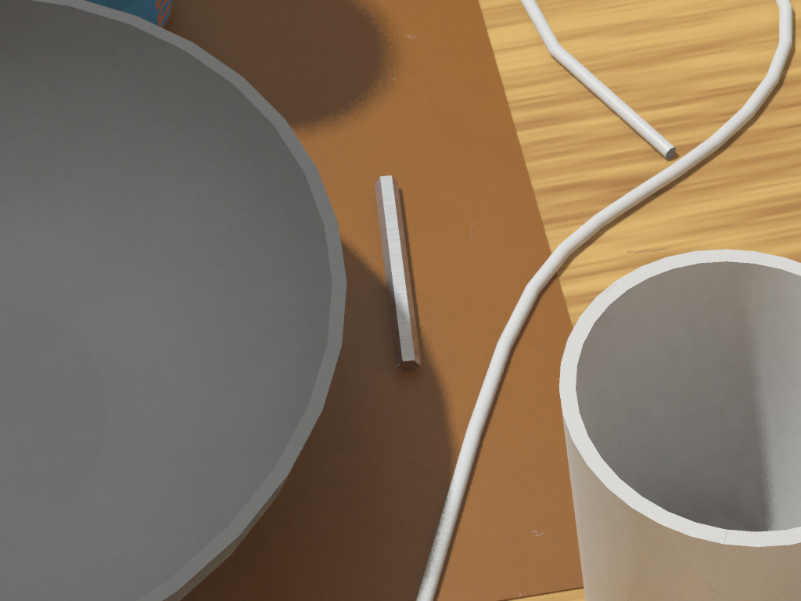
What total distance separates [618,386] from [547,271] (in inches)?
3.38

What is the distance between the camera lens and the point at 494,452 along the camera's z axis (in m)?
0.454

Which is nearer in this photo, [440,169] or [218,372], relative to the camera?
[218,372]

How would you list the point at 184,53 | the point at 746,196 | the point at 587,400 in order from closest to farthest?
1. the point at 587,400
2. the point at 184,53
3. the point at 746,196

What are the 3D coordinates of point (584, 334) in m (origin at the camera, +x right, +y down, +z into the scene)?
(0.034, 0.006, 0.377)

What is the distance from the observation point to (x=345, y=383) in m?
0.466

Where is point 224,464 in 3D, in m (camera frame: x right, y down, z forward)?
(-0.037, 0.035, 0.432)

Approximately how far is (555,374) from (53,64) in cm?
13.8

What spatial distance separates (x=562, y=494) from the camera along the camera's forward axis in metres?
0.447

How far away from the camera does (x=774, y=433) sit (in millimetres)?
415

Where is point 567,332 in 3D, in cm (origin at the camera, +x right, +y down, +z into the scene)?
(3.9, 0.7, 47.5)

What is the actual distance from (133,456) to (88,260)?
0.056m

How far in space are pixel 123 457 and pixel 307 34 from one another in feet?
0.462

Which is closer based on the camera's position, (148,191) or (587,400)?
(587,400)

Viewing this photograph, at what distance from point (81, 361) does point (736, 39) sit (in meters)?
0.193

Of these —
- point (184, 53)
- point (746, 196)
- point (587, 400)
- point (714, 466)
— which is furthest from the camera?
point (746, 196)

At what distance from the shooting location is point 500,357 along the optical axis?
0.467 metres

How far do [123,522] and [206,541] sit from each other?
34 mm

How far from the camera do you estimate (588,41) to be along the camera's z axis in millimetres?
533

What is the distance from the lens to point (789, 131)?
513 mm

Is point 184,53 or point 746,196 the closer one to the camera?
point 184,53

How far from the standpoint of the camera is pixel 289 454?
394 millimetres

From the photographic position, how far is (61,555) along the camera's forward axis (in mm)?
433
